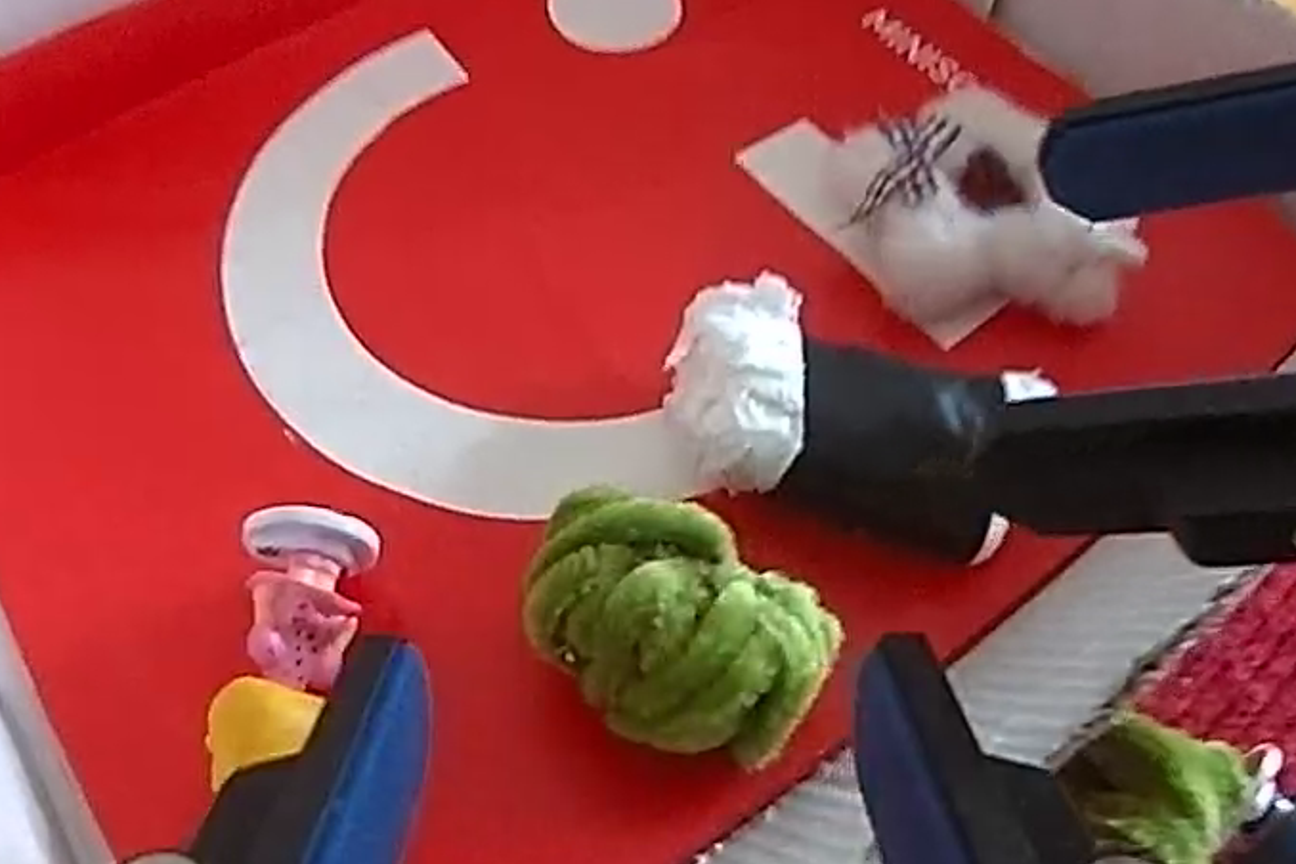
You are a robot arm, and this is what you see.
The green fluffy ball is the target; the vertical direction the checked bow needs to travel in the image is down.
The side of the image the green fluffy ball must move toward to reach the checked bow is the right.
In distance from the camera, the checked bow compared with the green fluffy ball is farther.
